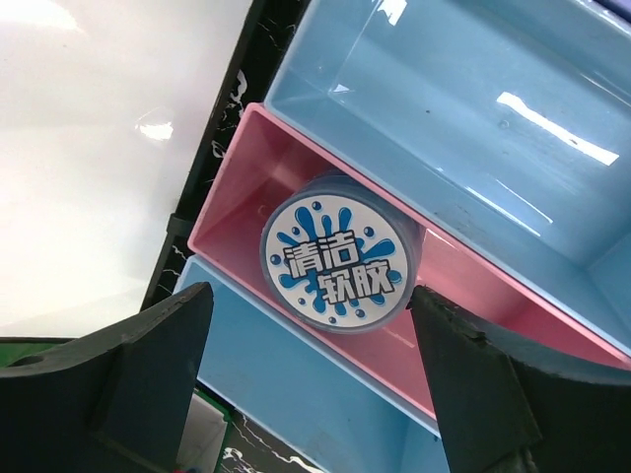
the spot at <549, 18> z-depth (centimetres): 15.6
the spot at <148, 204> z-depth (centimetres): 22.3
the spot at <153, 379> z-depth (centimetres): 9.7
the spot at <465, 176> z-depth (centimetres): 19.1
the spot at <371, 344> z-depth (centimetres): 18.4
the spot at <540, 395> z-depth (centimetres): 6.7
